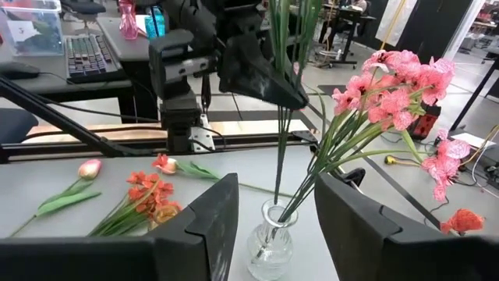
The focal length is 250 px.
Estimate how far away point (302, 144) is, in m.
0.73
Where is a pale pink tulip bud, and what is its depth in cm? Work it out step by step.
Position in the image: (89, 168)
Edges: (84, 179), (94, 159)
Span in the image = sqrt((94 - 84)**2 + (179 - 159)**2) = 22 px
Real span ~ 4.5 cm
Distance = focal length * real span / span in the image = 250 * 4.5 / 22 = 51.1 cm
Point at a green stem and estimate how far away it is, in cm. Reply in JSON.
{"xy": [23, 225], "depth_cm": 41.1}
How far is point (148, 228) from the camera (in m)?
0.44
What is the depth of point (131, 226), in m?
0.43
